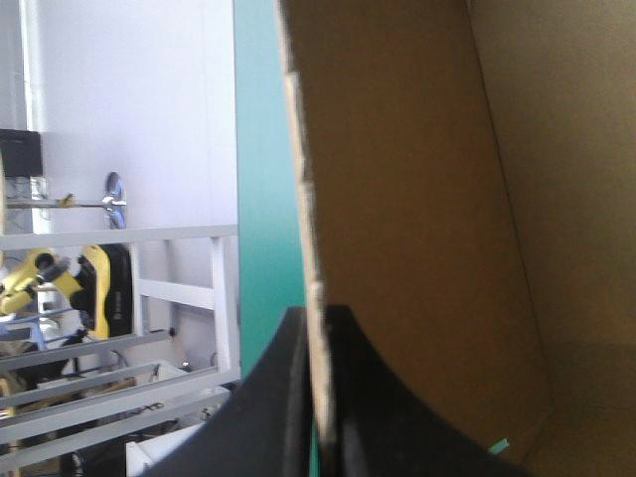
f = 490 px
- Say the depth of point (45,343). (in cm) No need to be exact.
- The camera is 369 cm from point (45,343).
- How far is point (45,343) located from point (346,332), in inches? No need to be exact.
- approx 166 in
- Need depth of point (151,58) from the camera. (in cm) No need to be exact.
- Point (151,58) sits about 268 cm away.
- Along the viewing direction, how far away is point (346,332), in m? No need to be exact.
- Depth: 0.10 m.
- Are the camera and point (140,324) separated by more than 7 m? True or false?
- False
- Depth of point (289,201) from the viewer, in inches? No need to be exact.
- Approximately 19 in.
